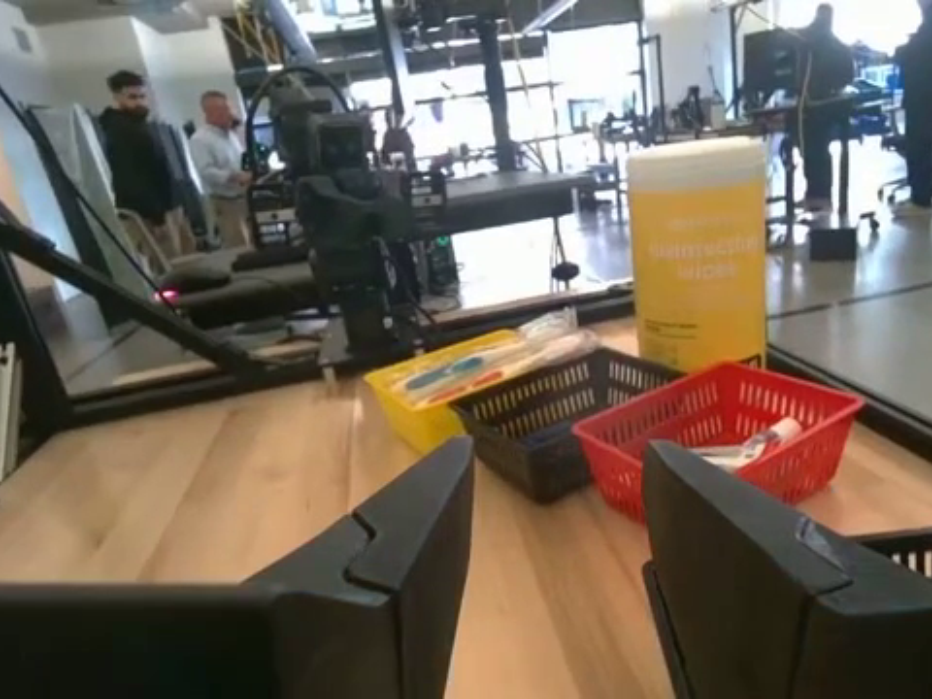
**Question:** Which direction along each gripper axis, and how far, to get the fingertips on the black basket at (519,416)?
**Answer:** In the end effector's own frame, reaching the black basket at (519,416) takes a move of 0.5 centimeters left, 17.0 centimeters down and 36.4 centimeters forward.

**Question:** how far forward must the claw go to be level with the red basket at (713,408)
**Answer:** Looking down the gripper's axis, the fingertips are behind the red basket at (713,408) by 32.9 centimeters.

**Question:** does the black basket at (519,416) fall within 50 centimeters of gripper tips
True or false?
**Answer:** true

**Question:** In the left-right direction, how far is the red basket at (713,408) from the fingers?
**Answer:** The horizontal offset in the image from the tool tip to the red basket at (713,408) is 13.9 centimeters right.

